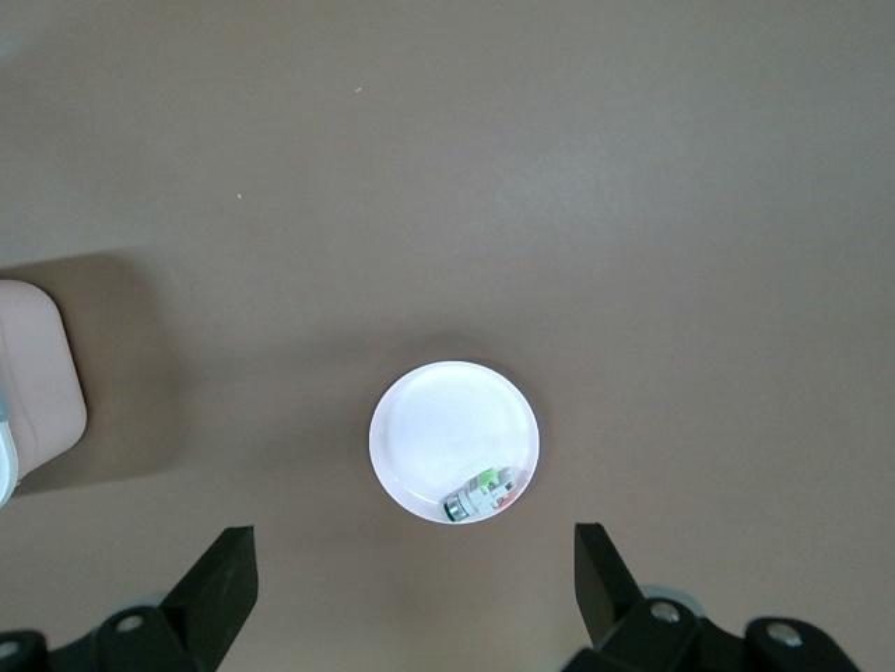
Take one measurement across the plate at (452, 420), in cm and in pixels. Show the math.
Real size ≈ 18.5 cm
Edge pixels: (369, 443), (539, 443)
Size in pixels = 539 − 369 = 170 px
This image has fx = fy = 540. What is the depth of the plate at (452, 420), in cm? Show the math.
Depth = focal length × real size / size in pixels = 540 × 18.5 / 170 = 58.8 cm
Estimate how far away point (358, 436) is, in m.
0.610
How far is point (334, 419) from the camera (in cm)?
60.8
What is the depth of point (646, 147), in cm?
54.7
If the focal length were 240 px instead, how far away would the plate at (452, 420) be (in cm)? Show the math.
Depth = focal length × real size / size in pixels = 240 × 18.5 / 170 = 26.1 cm
